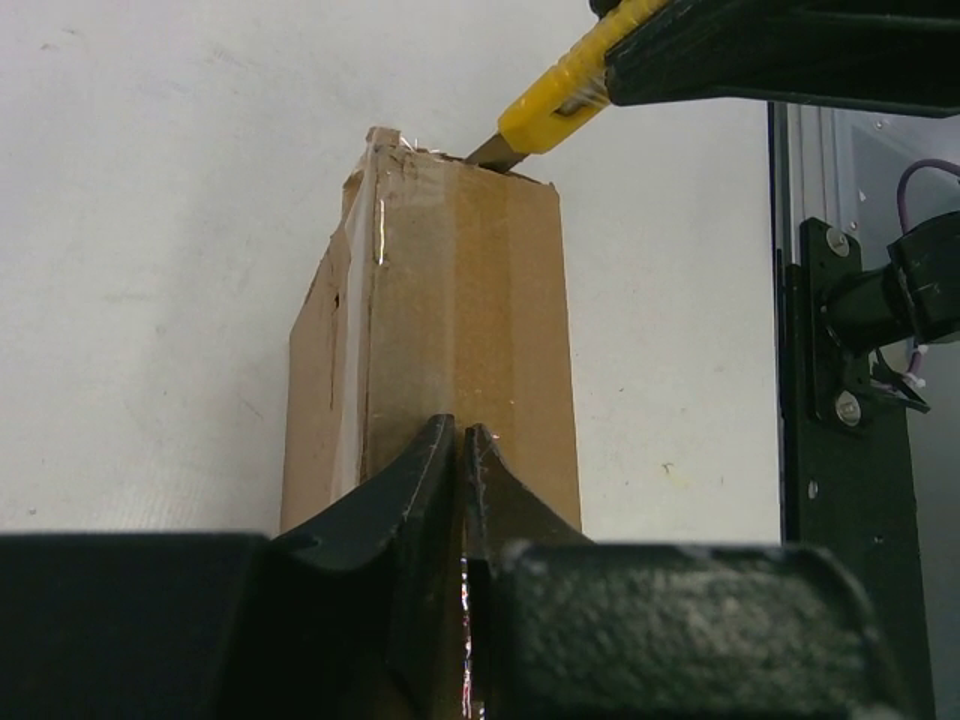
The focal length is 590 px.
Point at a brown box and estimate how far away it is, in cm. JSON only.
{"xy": [435, 311], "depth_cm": 16.1}
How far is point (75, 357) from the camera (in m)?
0.281
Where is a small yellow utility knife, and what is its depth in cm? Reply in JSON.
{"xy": [567, 93], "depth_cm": 14.8}
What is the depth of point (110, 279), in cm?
29.6
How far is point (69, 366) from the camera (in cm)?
27.9
